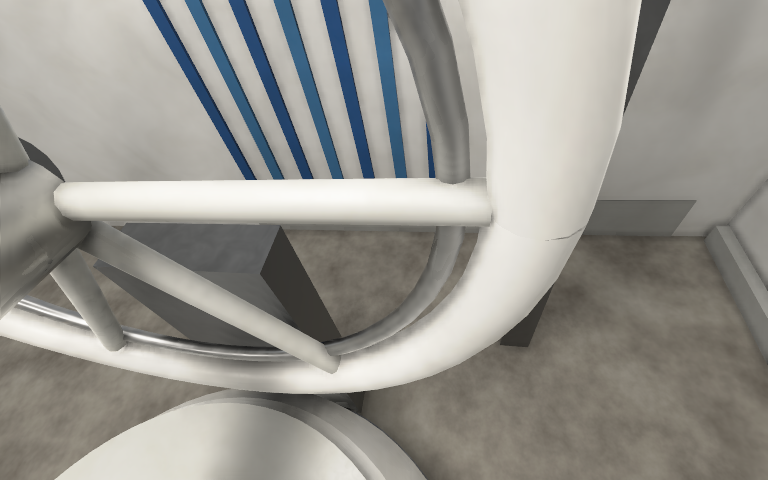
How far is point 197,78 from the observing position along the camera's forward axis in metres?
1.65

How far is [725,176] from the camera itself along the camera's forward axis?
5.478ft

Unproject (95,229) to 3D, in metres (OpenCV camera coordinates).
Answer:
(-0.461, -0.017, 0.575)

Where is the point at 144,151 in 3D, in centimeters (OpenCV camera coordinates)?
(-139.1, -51.4, 208.8)

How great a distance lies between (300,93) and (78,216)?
1316 millimetres

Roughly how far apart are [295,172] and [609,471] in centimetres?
198.9

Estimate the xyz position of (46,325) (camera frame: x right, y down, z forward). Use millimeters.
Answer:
(-929, 235, 990)

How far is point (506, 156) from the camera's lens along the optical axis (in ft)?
1.02

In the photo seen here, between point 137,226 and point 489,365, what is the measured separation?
1515 mm

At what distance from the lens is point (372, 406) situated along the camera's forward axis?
1.67 metres

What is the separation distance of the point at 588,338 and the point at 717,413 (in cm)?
51.3

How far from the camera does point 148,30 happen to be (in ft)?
5.00

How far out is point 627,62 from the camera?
248 millimetres

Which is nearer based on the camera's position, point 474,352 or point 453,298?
point 453,298

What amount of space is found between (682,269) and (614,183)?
602 millimetres

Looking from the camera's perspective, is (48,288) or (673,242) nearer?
(673,242)

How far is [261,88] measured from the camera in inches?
65.34

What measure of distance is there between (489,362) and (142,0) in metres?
2.13

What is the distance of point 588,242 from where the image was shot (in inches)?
81.07

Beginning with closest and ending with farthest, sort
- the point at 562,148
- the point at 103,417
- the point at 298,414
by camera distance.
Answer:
the point at 562,148 → the point at 298,414 → the point at 103,417

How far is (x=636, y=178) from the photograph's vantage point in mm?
1748

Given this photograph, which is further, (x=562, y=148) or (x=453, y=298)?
(x=453, y=298)

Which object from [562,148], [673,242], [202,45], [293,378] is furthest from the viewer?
[673,242]
